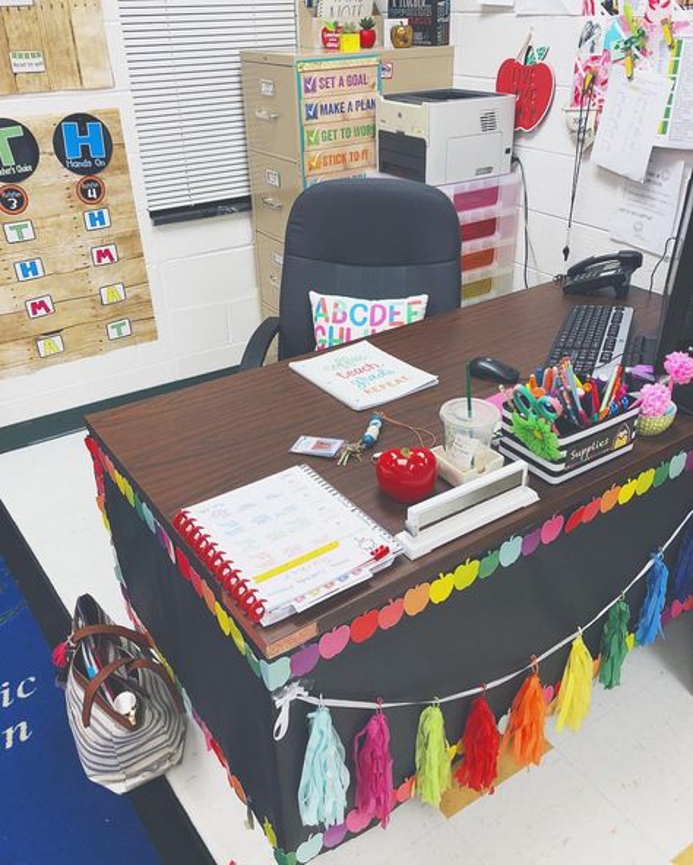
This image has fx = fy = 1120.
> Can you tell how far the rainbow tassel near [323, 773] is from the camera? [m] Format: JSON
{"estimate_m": 2.00}
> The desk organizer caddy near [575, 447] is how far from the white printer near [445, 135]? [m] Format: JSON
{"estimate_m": 1.61}
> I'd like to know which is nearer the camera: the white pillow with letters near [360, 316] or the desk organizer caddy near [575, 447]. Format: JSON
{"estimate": "desk organizer caddy"}
